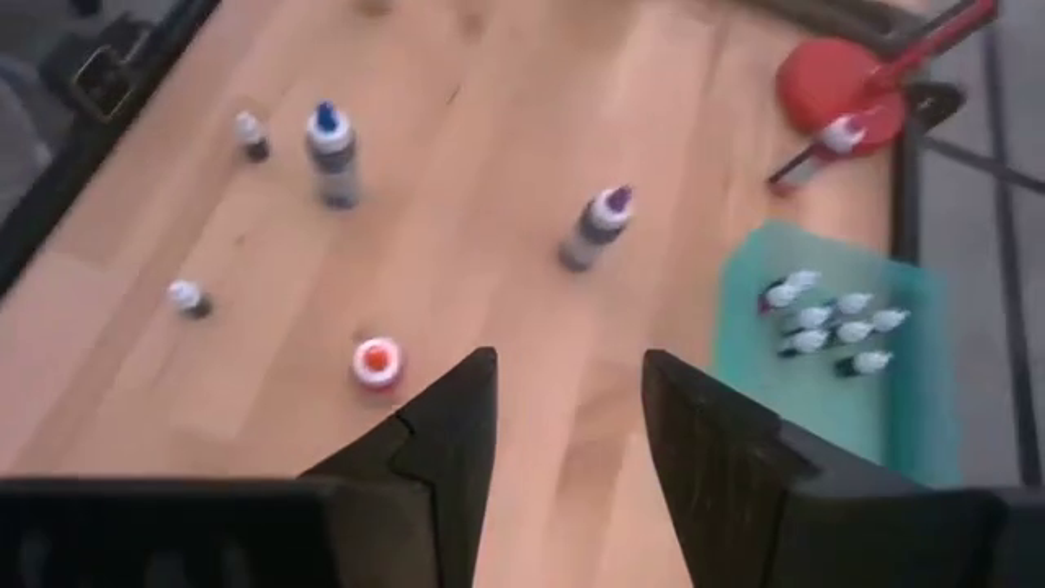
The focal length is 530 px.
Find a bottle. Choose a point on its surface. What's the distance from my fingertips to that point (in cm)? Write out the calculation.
Where the fingertips would meet: pixel (571, 384), depth ≈ 10.9 cm
Bottle: pixel (604, 219), depth ≈ 38.9 cm
Ahead = object depth − fingertip depth = 38.9 − 10.9 = 28.0 cm
Right of the fingertips ≈ 5.2 cm
Down from the fingertips ≈ -7.3 cm
Total distance = √(ahead² + right² + down²) = √(28.0² + 5.2² + (-7.3)²) = 29.4 cm
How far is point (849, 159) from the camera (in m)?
0.59
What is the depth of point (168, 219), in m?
0.42
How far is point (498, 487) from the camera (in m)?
0.40
